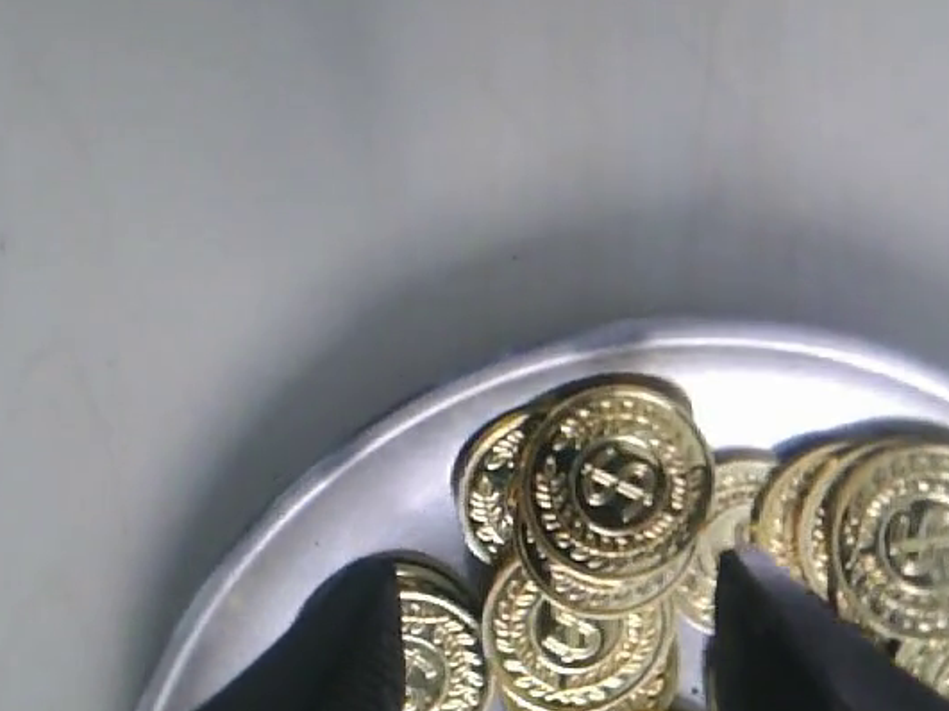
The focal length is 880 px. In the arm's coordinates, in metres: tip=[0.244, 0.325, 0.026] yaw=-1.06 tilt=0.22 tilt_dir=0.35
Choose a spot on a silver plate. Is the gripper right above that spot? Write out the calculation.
Silver plate: at (764, 386)
Going straight down, the gripper lands at: (542, 538)
Error right in the picture: about 0.039 m
Error up in the picture: about 0.027 m
Picture right, in the arm's axes = (cos(yaw), sin(yaw)) = (cos(-1.06), sin(-1.06)) = (0.489, -0.872)
Picture up, in the arm's axes = (-sin(yaw), cos(yaw)) = (0.872, 0.489)
Move = error right * picture right + error up * picture up = 0.039 * (0.489, -0.872) + 0.027 * (0.872, 0.489) = (0.043, -0.021) m
Target = tip + move = (0.244, 0.325) + (0.043, -0.021) = (0.287, 0.304) m
Distance to move = sqrt(0.043^2 + (-0.021)^2) = 0.048 m
Lined up (within 0.02 m)? 0.048 >= 0.02, so no
